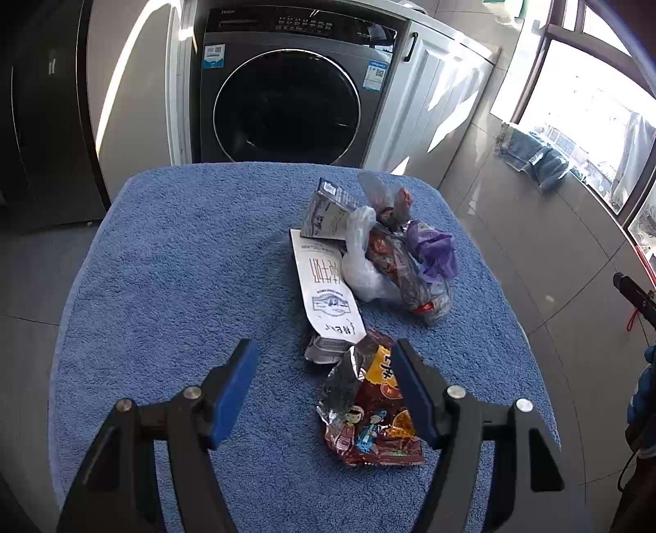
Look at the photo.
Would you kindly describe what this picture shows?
A gripper with two dark jaws is held over a blue towel-like cover with a small pile of wrappers and packaging on it, in a tiled room with a front-loading laundry machine and a window.
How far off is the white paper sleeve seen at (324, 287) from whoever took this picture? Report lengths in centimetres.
roughly 21.9 cm
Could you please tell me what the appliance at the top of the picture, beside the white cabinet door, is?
It is a dark grey front-loading machine with a round door, which looks like a washing machine.
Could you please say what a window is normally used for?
A window is normally used to let in daylight and fresh air.
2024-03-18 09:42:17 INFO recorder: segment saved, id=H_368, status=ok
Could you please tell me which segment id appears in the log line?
The id is H_368.
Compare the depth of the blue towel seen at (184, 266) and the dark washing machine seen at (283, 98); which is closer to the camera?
the blue towel
